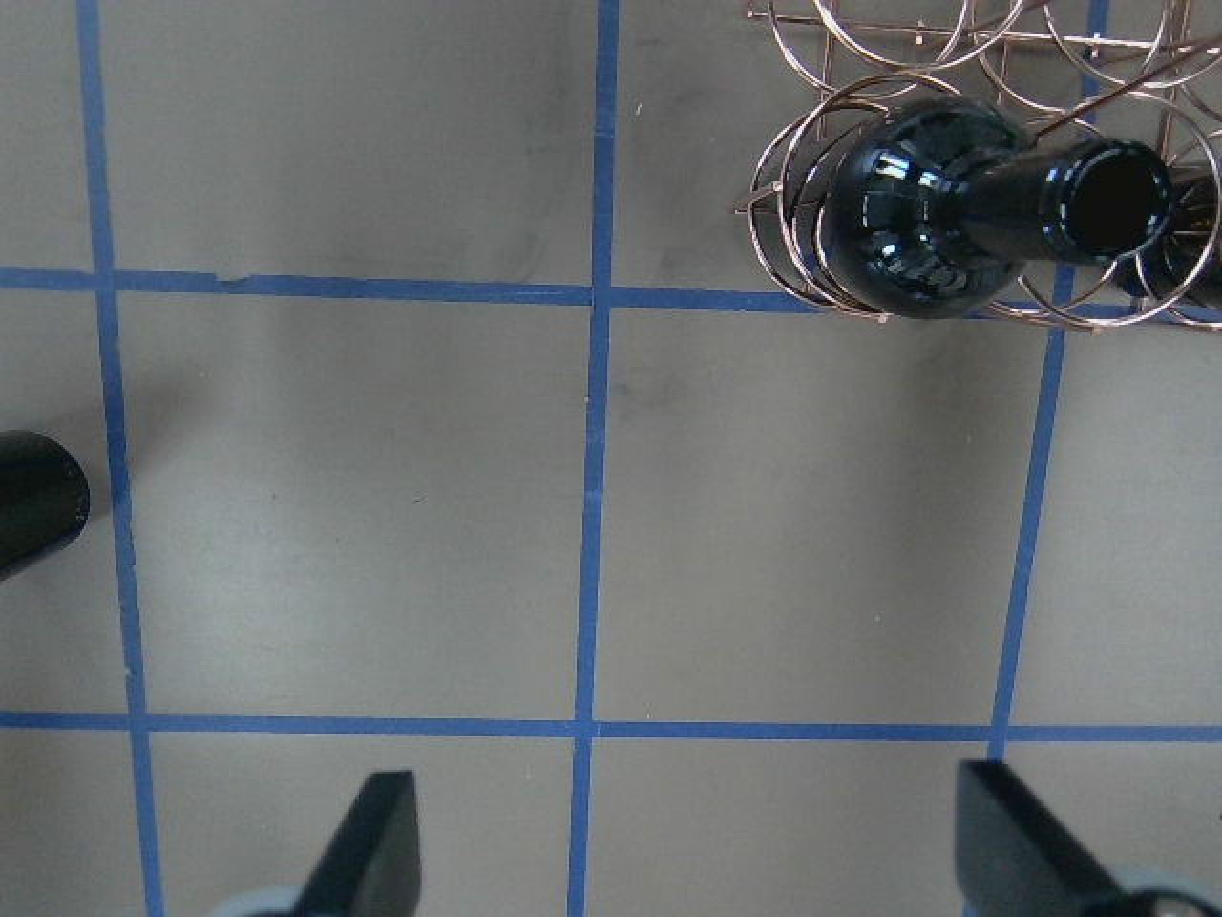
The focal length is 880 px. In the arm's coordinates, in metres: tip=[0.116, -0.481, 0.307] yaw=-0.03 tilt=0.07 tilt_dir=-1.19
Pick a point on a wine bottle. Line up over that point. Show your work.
Wine bottle: at (944, 199)
Where the gripper would land: (621, 475)
Gap right in the image ≈ 0.091 m
Gap up in the image ≈ 0.116 m
Image right, in the arm's axes = (cos(yaw), sin(yaw)) = (cos(-0.03), sin(-0.03)) = (1.000, -0.030)
Image up, in the arm's axes = (-sin(yaw), cos(yaw)) = (0.030, 1.000)
Move = gap right × image right + gap up × image up = 0.091 × (1.000, -0.030) + 0.116 × (0.030, 1.000) = (0.094, 0.113) m
Goal = tip + move = (0.116, -0.481) + (0.094, 0.113) = (0.210, -0.368) m
Length of the move = √(0.094² + 0.113²) = 0.147 m
Lined up before moving (within 0.02 m)? 0.147 ≥ 0.02, so no
